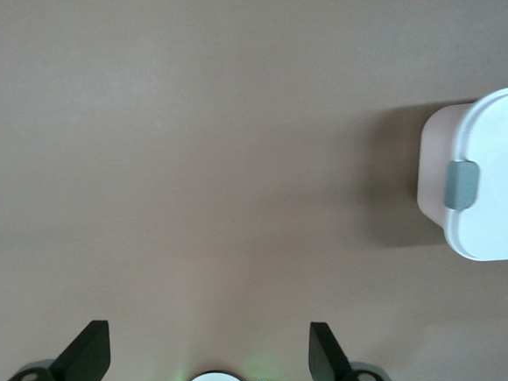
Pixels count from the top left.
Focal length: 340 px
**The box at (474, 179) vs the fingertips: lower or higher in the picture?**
higher

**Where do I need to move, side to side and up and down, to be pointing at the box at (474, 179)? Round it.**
right 33 cm; up 8 cm

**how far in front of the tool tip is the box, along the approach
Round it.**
about 29 cm

